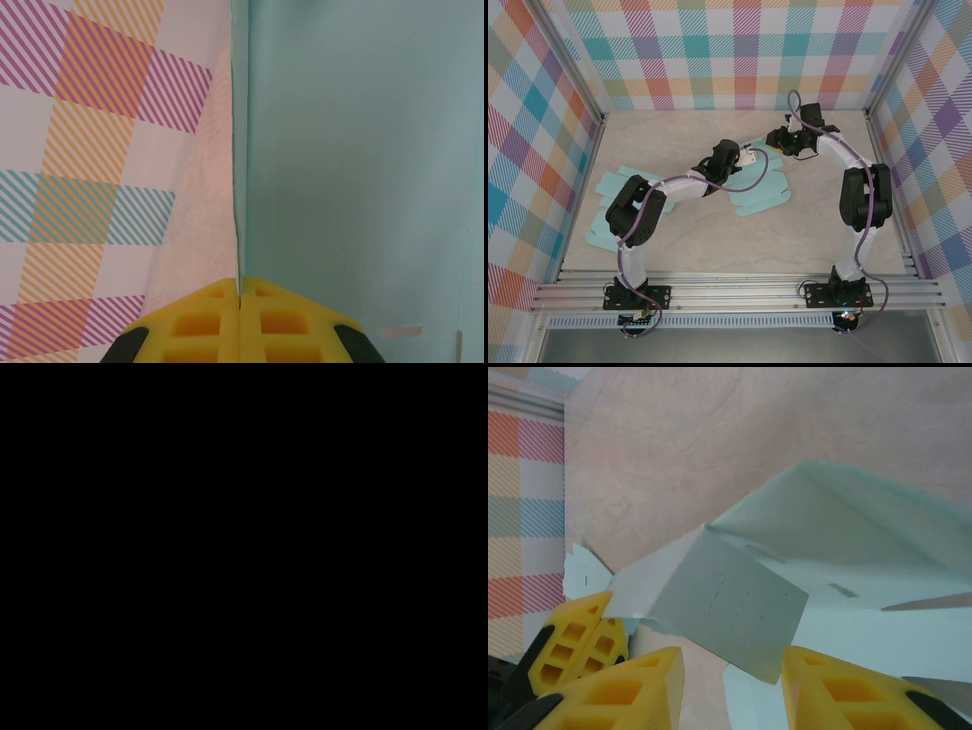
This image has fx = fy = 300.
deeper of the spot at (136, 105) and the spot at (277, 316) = spot at (136, 105)
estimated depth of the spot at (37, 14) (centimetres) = 28.4
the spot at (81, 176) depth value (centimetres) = 35.5
